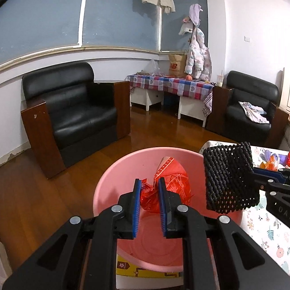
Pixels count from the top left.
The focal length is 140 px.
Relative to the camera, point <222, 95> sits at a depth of 119 cm.
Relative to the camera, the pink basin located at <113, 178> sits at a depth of 22 cm.
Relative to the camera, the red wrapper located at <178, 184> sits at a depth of 14 cm.
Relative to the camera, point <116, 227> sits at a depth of 7 cm.
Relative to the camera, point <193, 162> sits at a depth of 26 cm.
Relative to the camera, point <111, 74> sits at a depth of 170 cm.
